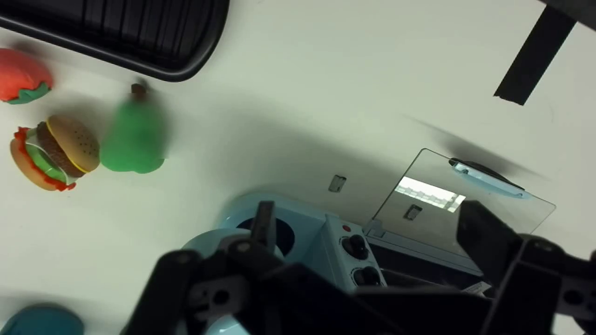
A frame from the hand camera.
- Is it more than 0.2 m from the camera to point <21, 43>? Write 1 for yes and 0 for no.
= 1
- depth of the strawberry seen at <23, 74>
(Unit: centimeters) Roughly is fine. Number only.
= 33
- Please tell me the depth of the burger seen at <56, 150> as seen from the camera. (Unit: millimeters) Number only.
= 356
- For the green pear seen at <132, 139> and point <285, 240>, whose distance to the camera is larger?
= point <285, 240>
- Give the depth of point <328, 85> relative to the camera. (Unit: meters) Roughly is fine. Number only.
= 0.42
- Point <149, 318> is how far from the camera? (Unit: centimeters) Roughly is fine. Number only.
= 8
